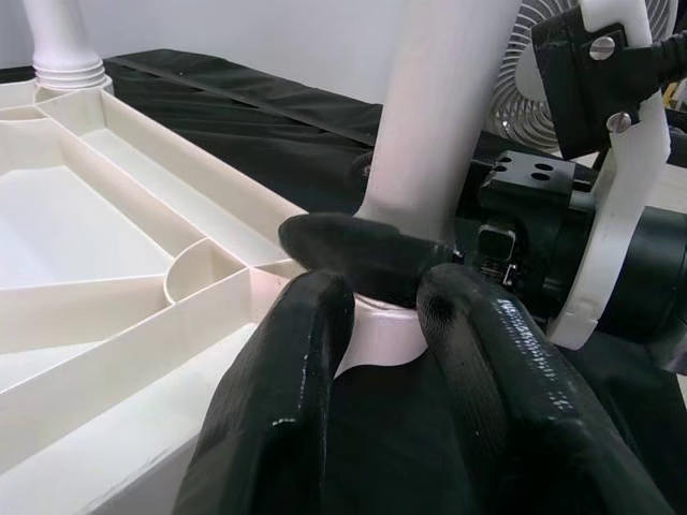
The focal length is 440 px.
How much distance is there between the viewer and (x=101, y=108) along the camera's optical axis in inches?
12.75

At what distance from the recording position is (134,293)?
0.169m

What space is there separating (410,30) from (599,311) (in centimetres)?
10.8

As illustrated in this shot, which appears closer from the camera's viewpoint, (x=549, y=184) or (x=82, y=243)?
(x=549, y=184)

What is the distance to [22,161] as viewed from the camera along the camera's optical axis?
0.274m

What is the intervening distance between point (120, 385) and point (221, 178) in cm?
13.3

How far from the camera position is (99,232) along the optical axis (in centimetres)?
23.2

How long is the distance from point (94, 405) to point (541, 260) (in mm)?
151

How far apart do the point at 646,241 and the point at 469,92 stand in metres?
0.072

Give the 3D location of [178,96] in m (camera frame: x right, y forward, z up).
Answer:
(-0.169, 0.435, 0.164)

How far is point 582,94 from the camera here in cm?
11.6

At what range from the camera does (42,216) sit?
23.9cm

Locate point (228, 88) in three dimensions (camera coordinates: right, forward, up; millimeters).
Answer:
(-132, 478, 188)

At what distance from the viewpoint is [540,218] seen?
0.134 meters

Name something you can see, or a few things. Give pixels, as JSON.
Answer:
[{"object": "corner socket", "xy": [376, 323]}]

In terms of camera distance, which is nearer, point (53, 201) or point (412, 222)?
point (412, 222)

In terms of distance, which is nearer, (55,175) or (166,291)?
(166,291)

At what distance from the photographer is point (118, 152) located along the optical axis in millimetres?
300
